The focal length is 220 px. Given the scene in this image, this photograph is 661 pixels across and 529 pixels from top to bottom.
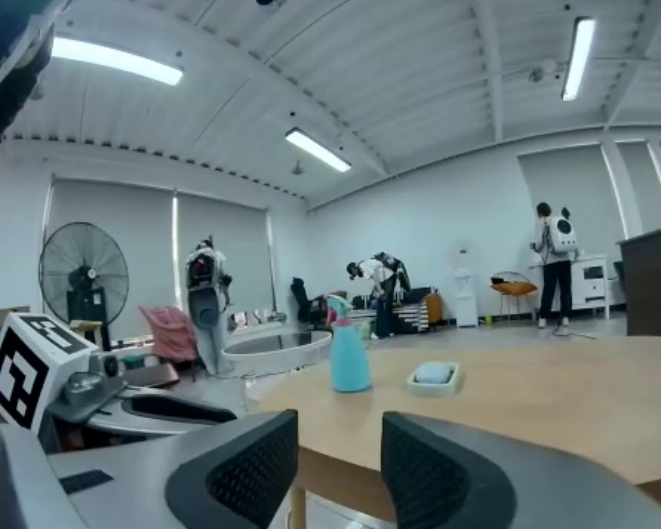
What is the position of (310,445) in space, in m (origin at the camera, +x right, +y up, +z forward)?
(-0.028, -0.226, 0.226)

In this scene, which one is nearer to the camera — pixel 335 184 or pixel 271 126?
pixel 271 126

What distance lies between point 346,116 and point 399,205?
1.75m

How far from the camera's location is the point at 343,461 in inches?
7.51

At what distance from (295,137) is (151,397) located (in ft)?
8.98

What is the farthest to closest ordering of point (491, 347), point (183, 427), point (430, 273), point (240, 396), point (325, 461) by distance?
point (430, 273)
point (491, 347)
point (240, 396)
point (325, 461)
point (183, 427)

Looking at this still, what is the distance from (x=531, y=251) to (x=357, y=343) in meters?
3.08

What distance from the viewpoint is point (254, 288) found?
3.77 metres

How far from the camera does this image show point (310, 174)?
12.893 feet

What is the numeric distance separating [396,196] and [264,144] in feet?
7.47

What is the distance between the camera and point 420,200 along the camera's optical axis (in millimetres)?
3604

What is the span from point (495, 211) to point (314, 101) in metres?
2.84

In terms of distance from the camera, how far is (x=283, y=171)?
371.7cm

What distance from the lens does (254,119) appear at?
2477 millimetres

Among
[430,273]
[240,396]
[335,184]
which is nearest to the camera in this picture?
[240,396]

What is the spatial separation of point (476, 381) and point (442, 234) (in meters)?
3.46

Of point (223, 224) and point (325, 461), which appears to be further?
point (223, 224)

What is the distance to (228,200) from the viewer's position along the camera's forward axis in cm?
359.3

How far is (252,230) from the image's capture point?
155.88 inches

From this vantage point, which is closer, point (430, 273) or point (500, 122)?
point (500, 122)

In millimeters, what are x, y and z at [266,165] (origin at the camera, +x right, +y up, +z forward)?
(-1019, 1598, 3469)

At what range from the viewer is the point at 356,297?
13.682ft

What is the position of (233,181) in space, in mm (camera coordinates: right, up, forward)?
(-1614, 1422, 3605)
